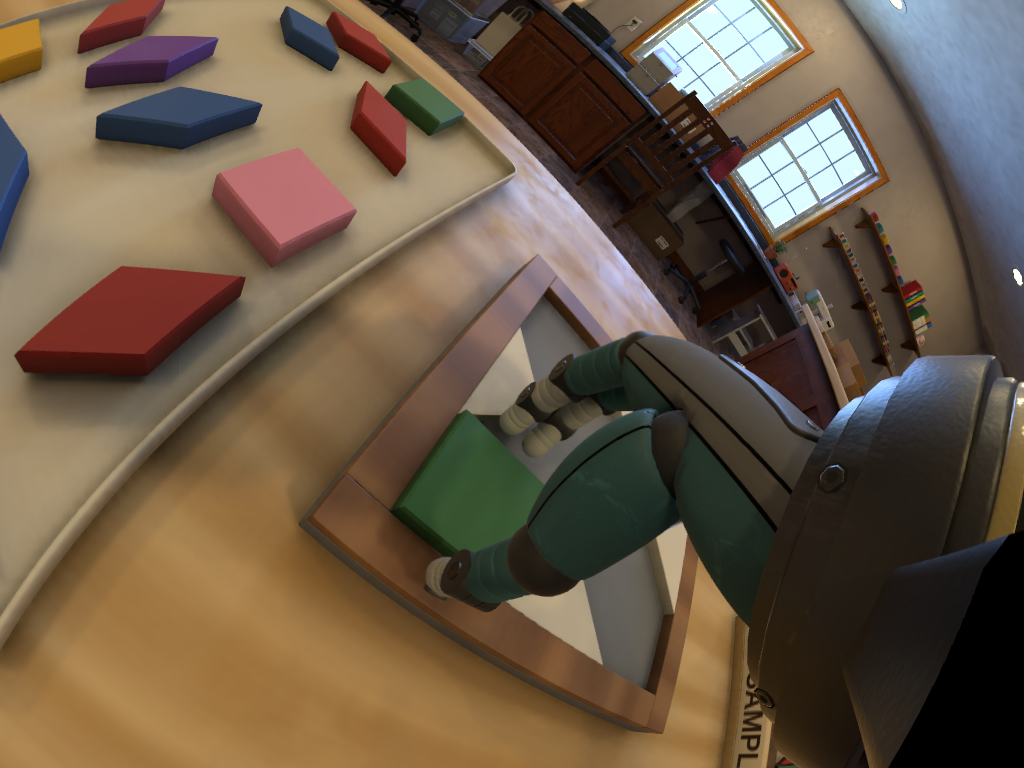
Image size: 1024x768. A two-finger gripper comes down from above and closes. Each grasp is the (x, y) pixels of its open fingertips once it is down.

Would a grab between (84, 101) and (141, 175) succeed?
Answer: No

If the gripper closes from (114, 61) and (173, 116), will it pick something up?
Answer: No

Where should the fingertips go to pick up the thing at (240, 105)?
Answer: [[132, 98], [200, 172]]

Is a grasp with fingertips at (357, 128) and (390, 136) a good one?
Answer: No

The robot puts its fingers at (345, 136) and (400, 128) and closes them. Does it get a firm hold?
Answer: Yes

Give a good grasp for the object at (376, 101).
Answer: [[335, 121], [410, 144]]

